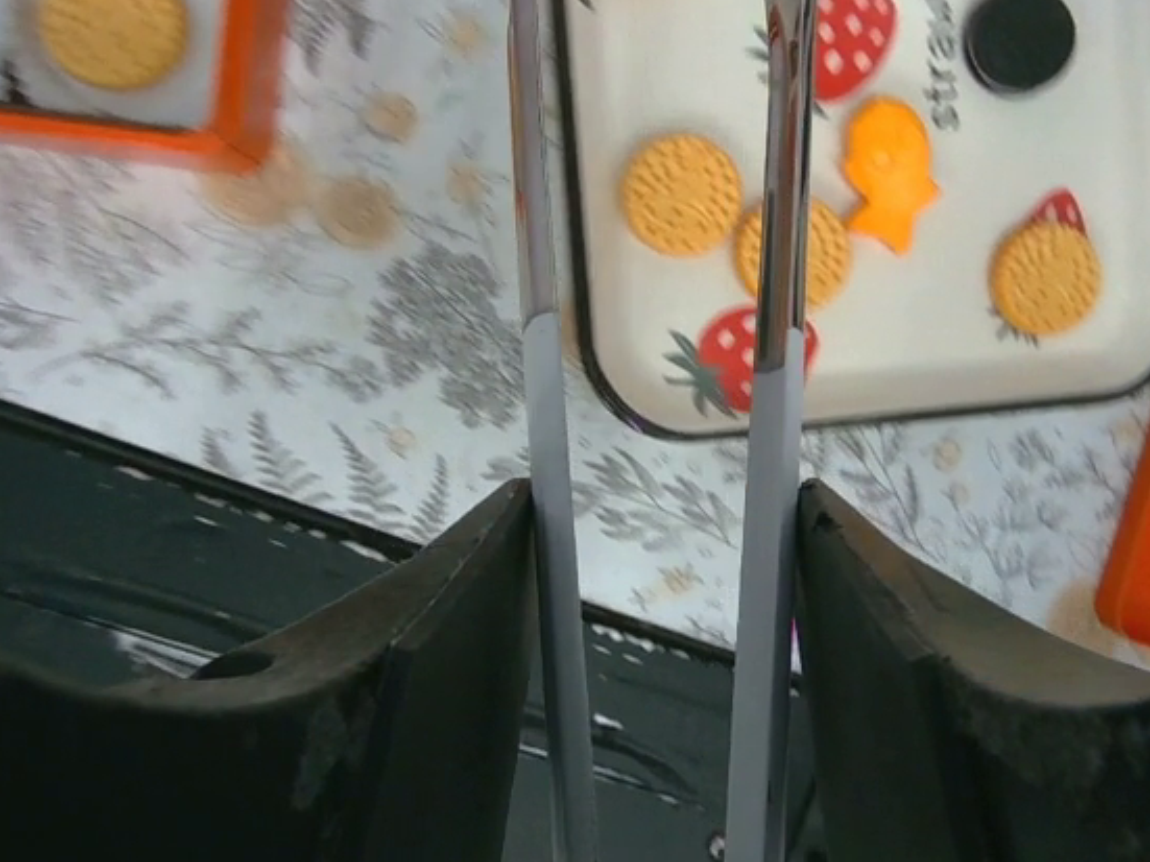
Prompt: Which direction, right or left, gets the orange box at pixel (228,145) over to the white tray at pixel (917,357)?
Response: right

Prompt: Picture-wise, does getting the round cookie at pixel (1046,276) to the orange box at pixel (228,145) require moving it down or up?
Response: up

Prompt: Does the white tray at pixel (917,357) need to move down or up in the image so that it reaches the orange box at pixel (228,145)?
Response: up

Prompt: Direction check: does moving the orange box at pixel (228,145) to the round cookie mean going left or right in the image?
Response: right

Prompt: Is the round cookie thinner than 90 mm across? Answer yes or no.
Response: yes

